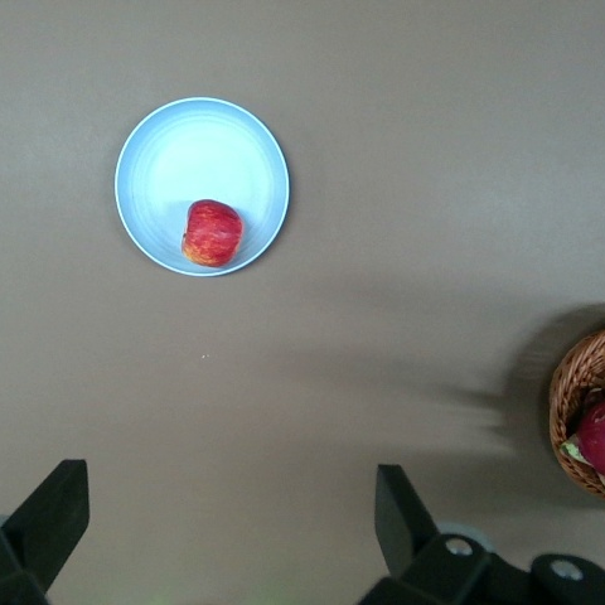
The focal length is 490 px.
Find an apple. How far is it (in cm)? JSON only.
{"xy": [213, 233], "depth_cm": 51.3}
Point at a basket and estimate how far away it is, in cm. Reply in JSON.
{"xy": [589, 366], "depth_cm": 60.6}
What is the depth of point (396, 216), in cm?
58.3
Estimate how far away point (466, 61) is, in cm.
54.9
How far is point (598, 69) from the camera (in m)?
0.551
